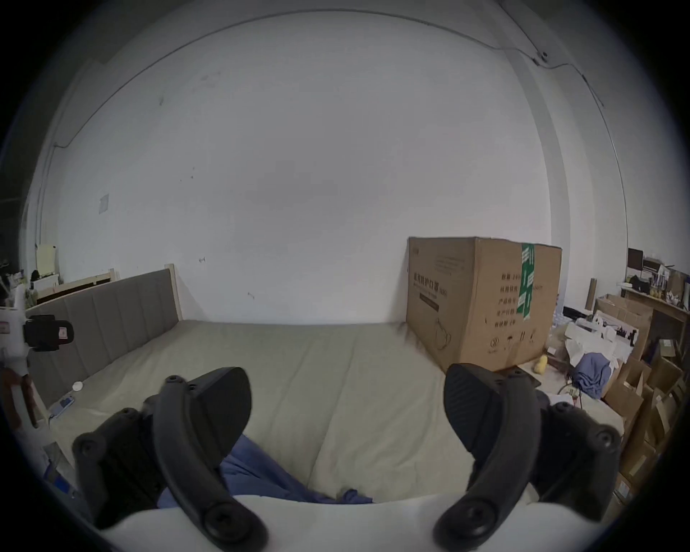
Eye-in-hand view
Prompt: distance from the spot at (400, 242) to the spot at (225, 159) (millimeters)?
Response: Roughly 1177 millimeters.

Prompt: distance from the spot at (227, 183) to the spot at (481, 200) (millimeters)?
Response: Roughly 1606 millimeters.

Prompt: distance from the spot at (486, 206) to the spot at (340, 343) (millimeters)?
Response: Roughly 1257 millimeters.

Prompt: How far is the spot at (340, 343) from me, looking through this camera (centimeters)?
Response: Close to 93.0 centimeters.

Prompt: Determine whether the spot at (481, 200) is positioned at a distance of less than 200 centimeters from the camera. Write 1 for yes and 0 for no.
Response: 1

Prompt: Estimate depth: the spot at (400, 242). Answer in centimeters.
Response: Estimated at 112.7 centimeters.

